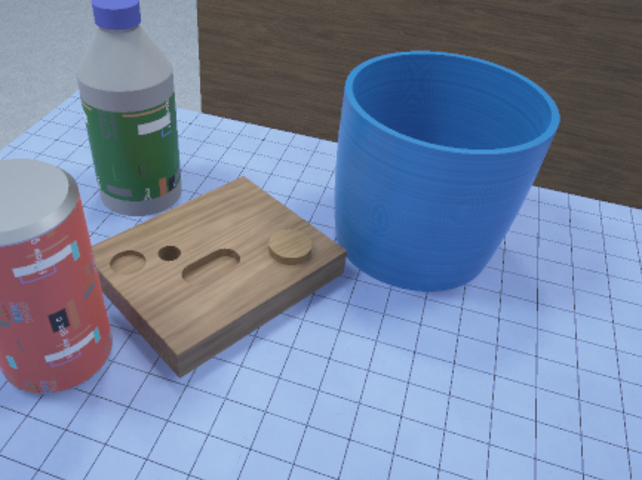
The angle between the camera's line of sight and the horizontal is 41 degrees.
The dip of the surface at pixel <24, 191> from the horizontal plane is 0 degrees.
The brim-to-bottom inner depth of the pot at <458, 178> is 11 cm.
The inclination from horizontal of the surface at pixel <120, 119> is 90 degrees.
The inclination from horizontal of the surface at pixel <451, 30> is 90 degrees.
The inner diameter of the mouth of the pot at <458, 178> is 12 cm.
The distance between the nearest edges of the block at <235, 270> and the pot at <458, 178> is 1 cm.
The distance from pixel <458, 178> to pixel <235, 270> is 15 cm.
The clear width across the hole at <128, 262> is 2 cm.
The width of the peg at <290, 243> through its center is 3 cm.
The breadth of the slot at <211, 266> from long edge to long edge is 2 cm.
